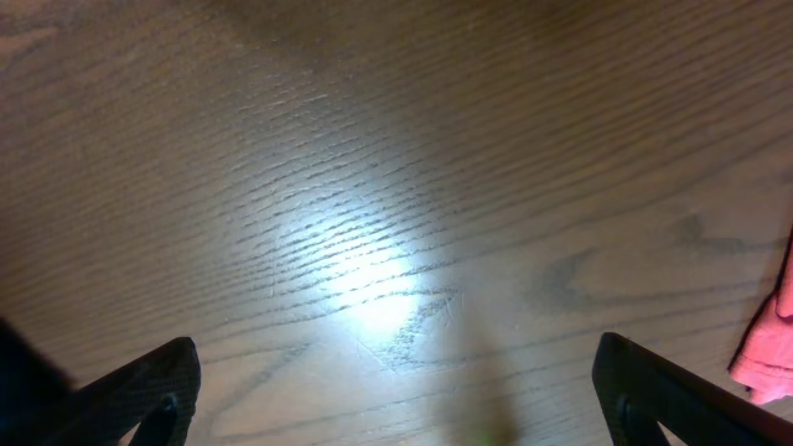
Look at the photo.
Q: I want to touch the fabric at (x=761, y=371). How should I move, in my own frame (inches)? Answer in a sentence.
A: In the end effector's own frame, reaching the fabric takes a move of 8.8 in right, 4.4 in down and 4.4 in forward.
